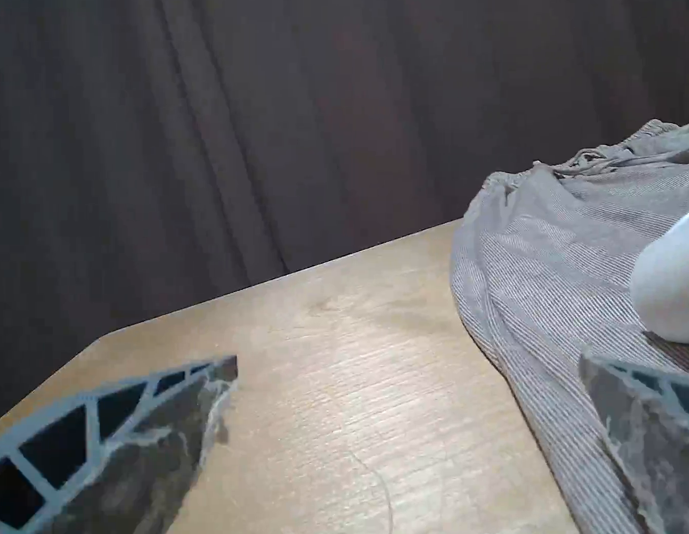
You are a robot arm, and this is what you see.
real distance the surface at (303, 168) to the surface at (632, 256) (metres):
0.984
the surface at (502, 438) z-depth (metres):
0.160
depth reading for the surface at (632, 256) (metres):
0.250
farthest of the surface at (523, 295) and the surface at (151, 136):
surface at (151, 136)
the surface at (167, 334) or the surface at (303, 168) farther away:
surface at (303, 168)
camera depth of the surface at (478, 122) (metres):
1.162
